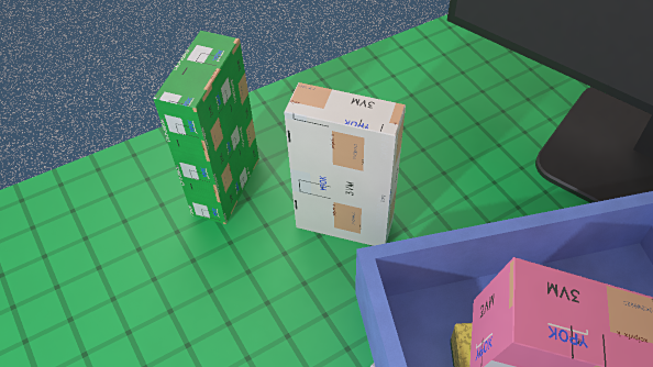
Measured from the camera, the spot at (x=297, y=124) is 0.513 m away.
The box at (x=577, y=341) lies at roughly 0.433 m from the camera.
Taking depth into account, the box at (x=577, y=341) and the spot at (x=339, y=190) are 0.236 m apart.
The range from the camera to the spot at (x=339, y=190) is 0.565 m.
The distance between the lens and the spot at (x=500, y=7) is 0.658 m.
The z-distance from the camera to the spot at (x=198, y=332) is 0.567 m.
